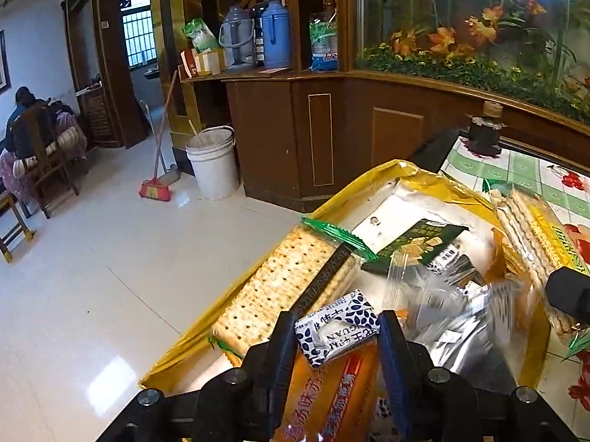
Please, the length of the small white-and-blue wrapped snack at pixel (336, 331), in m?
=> roughly 0.033 meters
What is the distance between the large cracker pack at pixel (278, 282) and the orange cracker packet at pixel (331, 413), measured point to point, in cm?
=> roughly 7.8 centimeters
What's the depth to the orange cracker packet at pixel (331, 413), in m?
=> roughly 0.122 meters
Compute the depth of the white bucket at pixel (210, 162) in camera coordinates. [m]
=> roughly 1.587 meters
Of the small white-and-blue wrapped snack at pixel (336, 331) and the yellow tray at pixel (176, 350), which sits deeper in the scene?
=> the yellow tray
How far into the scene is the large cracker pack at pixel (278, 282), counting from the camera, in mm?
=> roughly 167 millimeters
